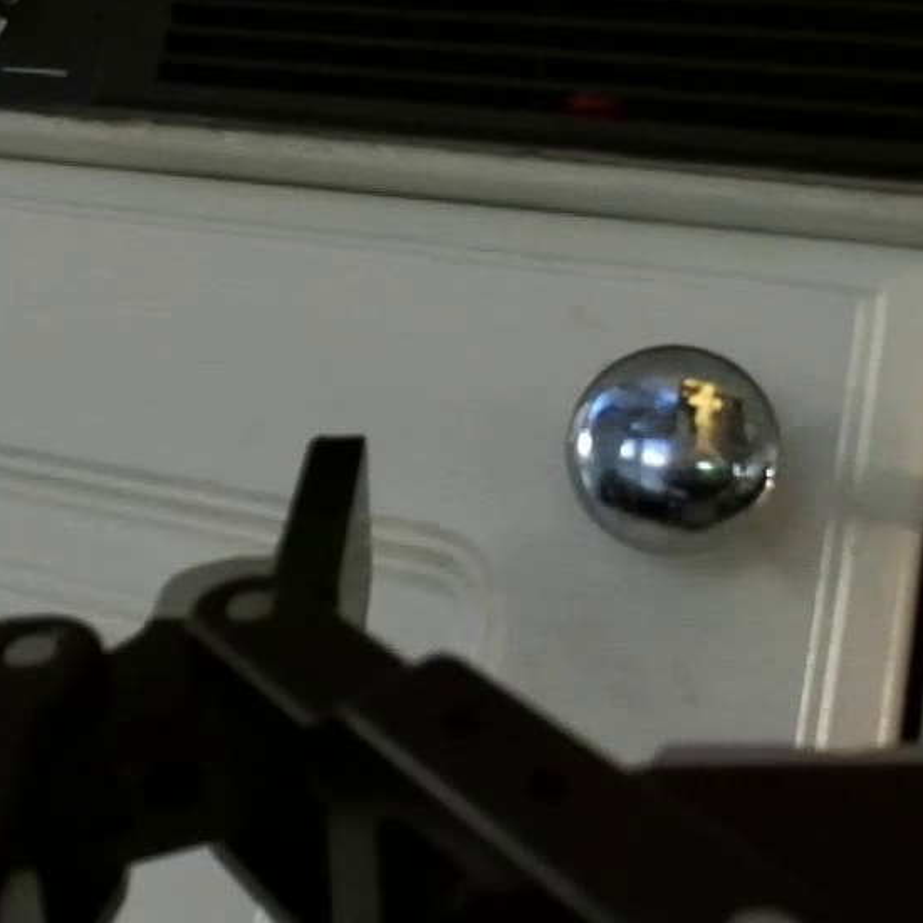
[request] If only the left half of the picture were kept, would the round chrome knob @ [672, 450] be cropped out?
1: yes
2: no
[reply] 1
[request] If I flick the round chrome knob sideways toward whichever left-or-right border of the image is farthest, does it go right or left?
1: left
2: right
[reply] 1
